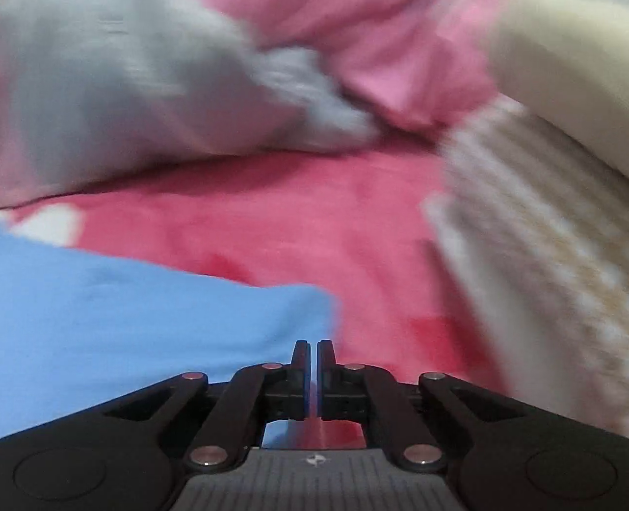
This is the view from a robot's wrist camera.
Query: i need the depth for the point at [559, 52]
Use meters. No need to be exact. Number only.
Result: 0.10
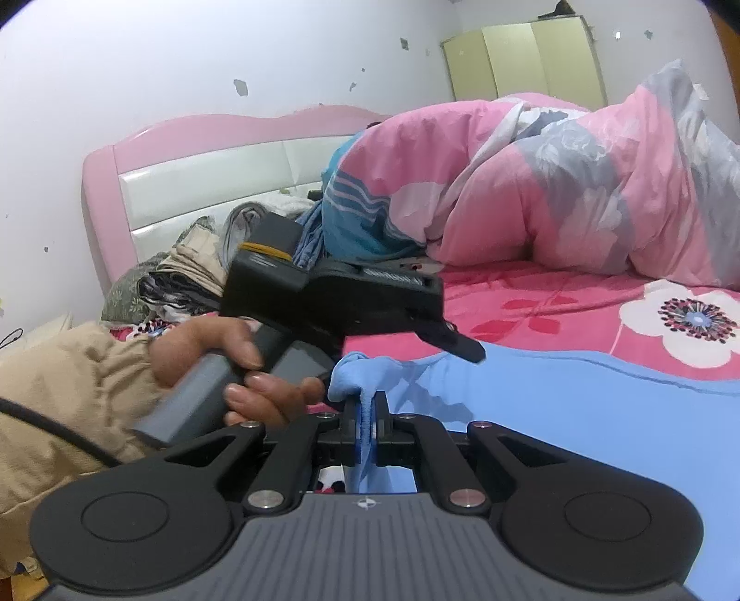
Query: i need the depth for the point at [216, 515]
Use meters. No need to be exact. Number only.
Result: 0.05
